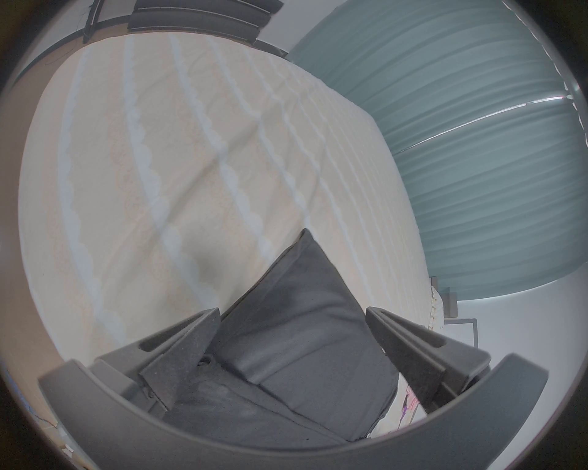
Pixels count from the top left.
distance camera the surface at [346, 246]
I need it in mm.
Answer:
272 millimetres.
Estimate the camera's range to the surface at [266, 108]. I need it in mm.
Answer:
215 millimetres.
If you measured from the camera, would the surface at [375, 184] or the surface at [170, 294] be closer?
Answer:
The surface at [170, 294].
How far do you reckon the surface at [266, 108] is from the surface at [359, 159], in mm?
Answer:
323 millimetres.
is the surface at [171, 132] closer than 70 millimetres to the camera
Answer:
Nope.
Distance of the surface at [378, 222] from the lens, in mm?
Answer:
408 millimetres.
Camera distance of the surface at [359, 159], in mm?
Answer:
427 millimetres.
